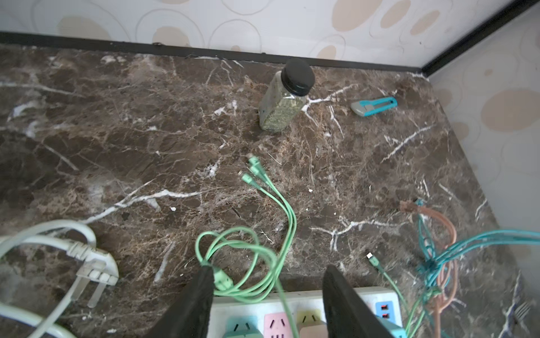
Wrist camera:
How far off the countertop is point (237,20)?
3.1 cm
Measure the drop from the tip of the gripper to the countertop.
16.6 cm
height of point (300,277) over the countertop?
0.0 cm
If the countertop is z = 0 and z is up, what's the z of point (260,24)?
3.0 cm
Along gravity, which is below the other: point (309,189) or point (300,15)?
point (309,189)
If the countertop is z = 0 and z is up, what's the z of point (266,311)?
3.0 cm
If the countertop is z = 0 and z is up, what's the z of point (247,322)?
3.1 cm
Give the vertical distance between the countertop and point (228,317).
3.1 cm
